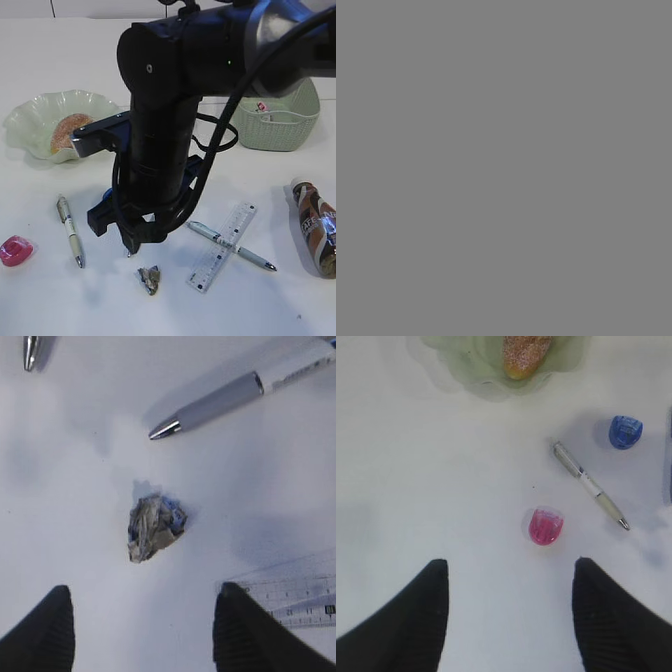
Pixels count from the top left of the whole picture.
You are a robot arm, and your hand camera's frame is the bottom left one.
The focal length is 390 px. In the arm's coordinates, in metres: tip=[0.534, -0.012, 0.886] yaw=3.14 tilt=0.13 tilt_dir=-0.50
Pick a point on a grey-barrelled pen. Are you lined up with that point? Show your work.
Grey-barrelled pen: at (239, 394)
Where the gripper would land: (156, 506)
Gap right in the picture: about 0.036 m
Gap up in the picture: about 0.053 m
Picture right, in the arm's axes = (cos(yaw), sin(yaw)) = (cos(3.14), sin(3.14)) = (-1.000, 0.002)
Picture up, in the arm's axes = (-sin(yaw), cos(yaw)) = (-0.002, -1.000)
Move = gap right * picture right + gap up * picture up = 0.036 * (-1.000, 0.002) + 0.053 * (-0.002, -1.000) = (-0.036, -0.053) m
Target = tip + move = (0.534, -0.012) + (-0.036, -0.053) = (0.498, -0.065) m
Length of the move = sqrt((-0.036)^2 + (-0.053)^2) = 0.064 m
Lined up (within 0.02 m)? 0.064 >= 0.02, so no
